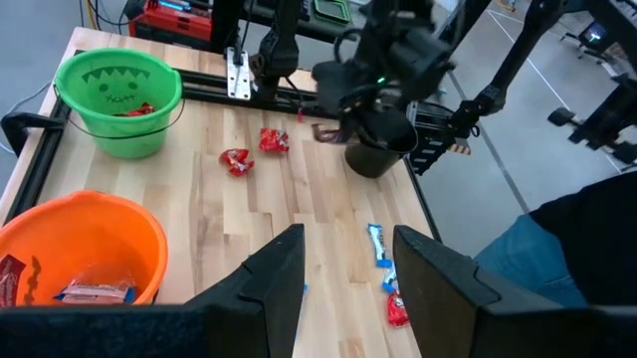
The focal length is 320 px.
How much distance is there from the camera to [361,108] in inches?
19.78

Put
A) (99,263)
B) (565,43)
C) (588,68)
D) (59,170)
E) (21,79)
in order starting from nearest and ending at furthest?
(99,263) → (59,170) → (21,79) → (588,68) → (565,43)

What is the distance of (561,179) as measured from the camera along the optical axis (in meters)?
2.719

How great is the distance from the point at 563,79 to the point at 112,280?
4.933 metres

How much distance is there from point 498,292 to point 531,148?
11.016 feet

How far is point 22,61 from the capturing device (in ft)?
5.160

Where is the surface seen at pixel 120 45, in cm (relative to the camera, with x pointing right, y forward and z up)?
(-45.4, 72.3, 31.0)

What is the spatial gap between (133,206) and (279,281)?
392 mm

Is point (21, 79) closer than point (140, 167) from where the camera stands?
No

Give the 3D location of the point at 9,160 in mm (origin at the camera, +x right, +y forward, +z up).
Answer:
(-1249, 1278, 86)

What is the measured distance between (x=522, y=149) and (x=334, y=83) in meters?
2.885

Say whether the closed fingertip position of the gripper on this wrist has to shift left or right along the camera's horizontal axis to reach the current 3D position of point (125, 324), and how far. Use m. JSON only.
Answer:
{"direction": "left", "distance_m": 0.032}

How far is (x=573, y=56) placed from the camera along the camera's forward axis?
4.588 m

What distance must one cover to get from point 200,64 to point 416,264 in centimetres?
82.0

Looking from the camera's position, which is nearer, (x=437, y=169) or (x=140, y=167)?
(x=140, y=167)

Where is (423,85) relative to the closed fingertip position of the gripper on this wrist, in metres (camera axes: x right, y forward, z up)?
(0.119, 0.297, 0.142)

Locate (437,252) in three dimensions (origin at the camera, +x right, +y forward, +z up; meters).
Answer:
(0.030, 0.084, -0.018)

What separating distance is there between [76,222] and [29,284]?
8.4cm

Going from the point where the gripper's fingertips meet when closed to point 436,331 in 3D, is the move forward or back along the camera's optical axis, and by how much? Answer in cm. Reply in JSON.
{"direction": "back", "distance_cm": 3.3}

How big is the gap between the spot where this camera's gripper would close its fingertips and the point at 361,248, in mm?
541

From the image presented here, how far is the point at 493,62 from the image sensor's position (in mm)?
3491

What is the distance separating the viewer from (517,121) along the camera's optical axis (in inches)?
120.01

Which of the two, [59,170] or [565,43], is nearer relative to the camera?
[59,170]

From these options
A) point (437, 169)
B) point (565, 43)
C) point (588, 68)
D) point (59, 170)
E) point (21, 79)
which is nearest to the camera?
point (59, 170)

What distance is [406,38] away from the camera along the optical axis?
1.328ft

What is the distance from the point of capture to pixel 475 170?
2373 millimetres

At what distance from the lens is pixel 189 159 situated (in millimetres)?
616
